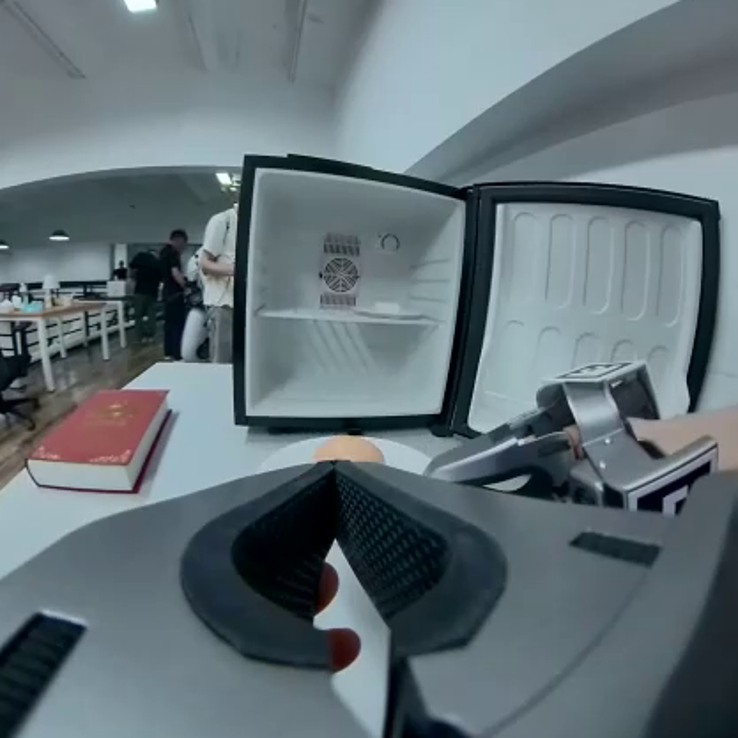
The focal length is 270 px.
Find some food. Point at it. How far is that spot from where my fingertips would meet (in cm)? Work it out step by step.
Where the fingertips would meet: pixel (348, 455), depth ≈ 11.0 cm
Food: pixel (351, 450), depth ≈ 20.8 cm
Forward = object depth - fingertip depth = 20.8 - 11.0 = 9.8 cm
Right of the fingertips ≈ 0.9 cm
Down from the fingertips ≈ 4.3 cm
Distance = sqrt(forward^2 + right^2 + down^2) = sqrt(9.8^2 + 0.9^2 + 4.3^2) = 10.7 cm
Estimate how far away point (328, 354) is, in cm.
67.5
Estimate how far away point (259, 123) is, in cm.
212.2
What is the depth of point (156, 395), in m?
0.50
